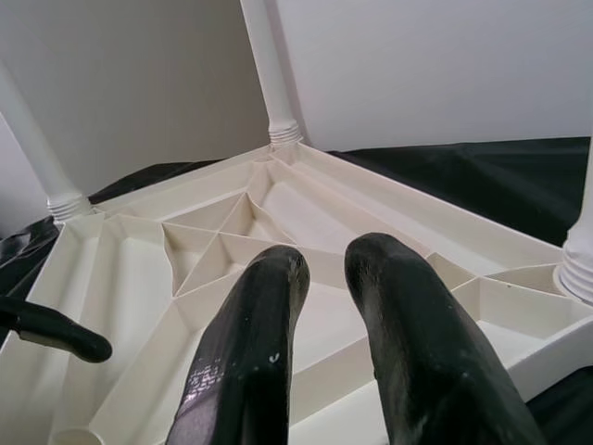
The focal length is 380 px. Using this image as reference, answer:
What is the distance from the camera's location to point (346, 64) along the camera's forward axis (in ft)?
1.79

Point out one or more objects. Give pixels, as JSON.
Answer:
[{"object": "underside", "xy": [232, 232]}]

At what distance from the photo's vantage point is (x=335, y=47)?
0.55 m

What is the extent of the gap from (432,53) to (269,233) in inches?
12.34

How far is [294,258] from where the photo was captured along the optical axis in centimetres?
8.8

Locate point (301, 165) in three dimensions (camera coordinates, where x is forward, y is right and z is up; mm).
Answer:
(582, 7, 82)

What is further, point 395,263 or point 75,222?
point 75,222

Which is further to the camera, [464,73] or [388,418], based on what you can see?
[464,73]

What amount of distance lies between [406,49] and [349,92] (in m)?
0.10

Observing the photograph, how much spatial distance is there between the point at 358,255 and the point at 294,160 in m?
0.53

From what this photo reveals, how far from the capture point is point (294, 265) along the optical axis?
8.4 cm

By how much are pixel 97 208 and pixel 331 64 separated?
39.5cm

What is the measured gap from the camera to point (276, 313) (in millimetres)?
67

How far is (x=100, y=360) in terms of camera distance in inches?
8.34

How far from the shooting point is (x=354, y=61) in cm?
53.8

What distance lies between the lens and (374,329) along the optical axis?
0.08 m

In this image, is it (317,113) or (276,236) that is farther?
(317,113)

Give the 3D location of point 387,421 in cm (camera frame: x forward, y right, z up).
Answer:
(7.2, 1.7, -3.9)
